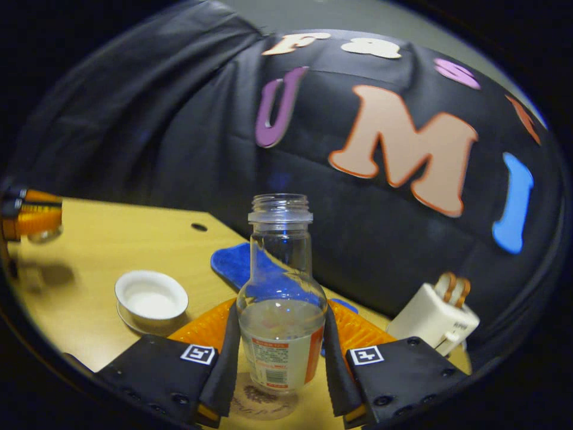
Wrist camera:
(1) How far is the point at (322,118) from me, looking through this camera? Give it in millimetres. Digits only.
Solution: 542
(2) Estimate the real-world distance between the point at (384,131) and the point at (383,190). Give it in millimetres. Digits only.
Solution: 201
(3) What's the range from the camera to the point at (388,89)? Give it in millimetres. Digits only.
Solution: 429
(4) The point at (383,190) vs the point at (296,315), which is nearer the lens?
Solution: point at (296,315)
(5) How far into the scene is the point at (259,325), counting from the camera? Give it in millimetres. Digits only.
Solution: 102
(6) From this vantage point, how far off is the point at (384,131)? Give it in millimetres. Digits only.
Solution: 450
